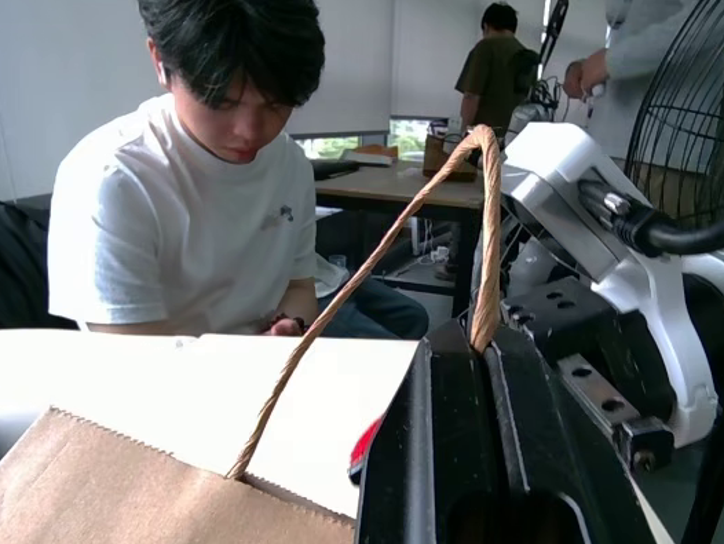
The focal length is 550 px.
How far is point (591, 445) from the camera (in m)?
0.066
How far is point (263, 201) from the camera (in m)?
0.888
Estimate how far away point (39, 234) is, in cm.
85.0
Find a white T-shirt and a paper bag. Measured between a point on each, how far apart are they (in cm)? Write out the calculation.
White T-shirt: at (172, 233), depth ≈ 79.2 cm
Paper bag: at (114, 541), depth ≈ 12.8 cm
Offset across the image ≈ 34.0 cm
Depth offset = 79.2 − 12.8 = 66.4 cm
Distance = √(offset across the image² + depth offset²) = √(34.0² + 66.4²) = 74.6 cm
